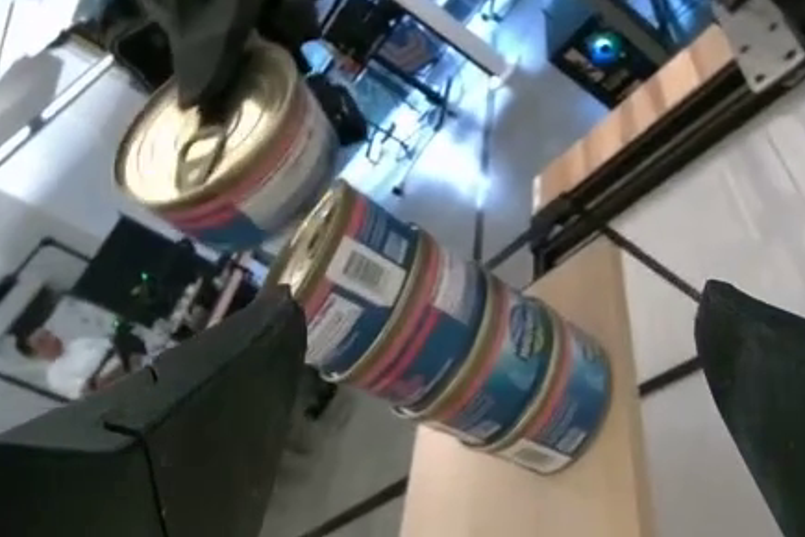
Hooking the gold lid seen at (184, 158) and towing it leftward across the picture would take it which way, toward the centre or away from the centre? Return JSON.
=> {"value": "away from the centre"}
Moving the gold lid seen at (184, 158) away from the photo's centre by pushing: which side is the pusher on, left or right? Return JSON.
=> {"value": "right"}
